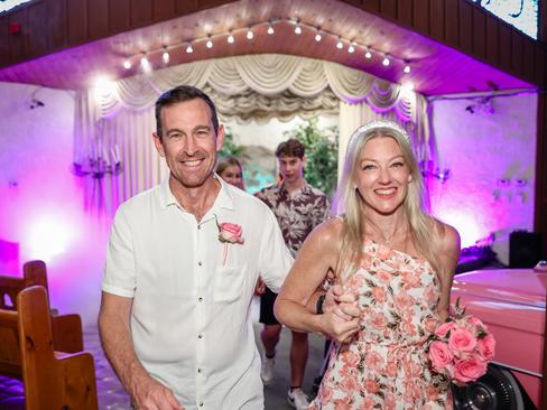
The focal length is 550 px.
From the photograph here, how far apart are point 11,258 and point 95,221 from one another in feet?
7.01

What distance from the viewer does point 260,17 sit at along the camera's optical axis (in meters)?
7.74

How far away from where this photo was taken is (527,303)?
3.41m

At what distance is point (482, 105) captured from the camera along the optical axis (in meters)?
11.3

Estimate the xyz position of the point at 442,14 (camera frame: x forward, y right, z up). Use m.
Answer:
(8.02, 2.40, 2.73)

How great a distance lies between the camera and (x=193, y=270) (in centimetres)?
197

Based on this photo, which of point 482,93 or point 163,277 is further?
point 482,93

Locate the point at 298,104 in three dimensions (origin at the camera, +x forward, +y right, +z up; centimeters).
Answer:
(1046, 47, 190)

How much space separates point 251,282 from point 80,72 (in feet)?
25.4

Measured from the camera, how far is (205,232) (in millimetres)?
2011

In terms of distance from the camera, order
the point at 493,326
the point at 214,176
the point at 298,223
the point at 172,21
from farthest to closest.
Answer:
the point at 172,21 > the point at 298,223 > the point at 493,326 > the point at 214,176

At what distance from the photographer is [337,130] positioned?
37.9ft

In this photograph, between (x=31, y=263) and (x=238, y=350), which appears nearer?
(x=238, y=350)

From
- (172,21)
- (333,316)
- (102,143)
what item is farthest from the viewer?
(102,143)

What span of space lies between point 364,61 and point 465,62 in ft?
5.27

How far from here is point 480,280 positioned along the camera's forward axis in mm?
3899

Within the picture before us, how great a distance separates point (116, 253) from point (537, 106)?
35.0 feet

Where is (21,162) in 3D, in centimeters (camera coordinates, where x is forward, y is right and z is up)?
(914, -430, 72)

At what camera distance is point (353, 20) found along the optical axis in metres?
7.69

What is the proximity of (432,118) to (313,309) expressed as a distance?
10.2 meters

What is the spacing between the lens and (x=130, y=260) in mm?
1968

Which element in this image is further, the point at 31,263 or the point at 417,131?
the point at 417,131

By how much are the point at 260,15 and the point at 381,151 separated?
6.01m
